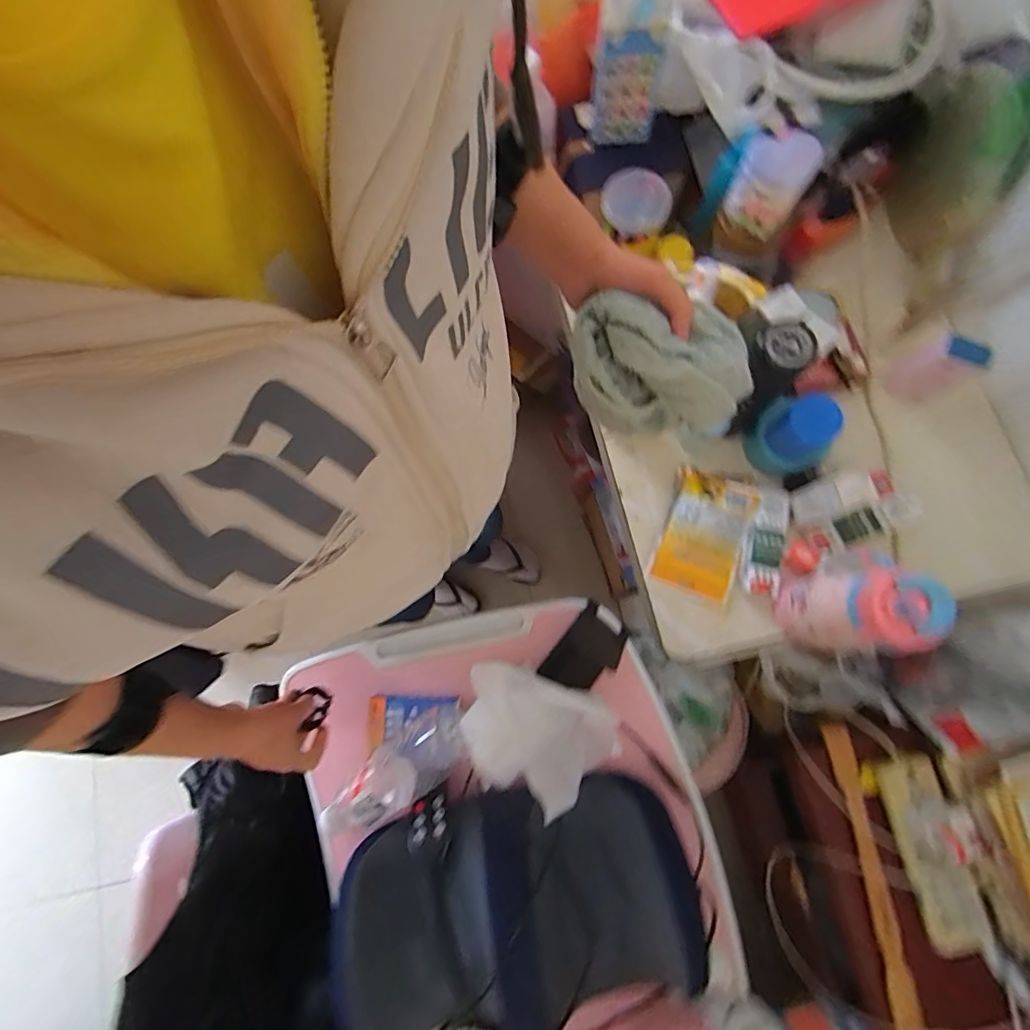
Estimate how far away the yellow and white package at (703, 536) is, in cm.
68.6
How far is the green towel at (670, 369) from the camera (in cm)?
41.2
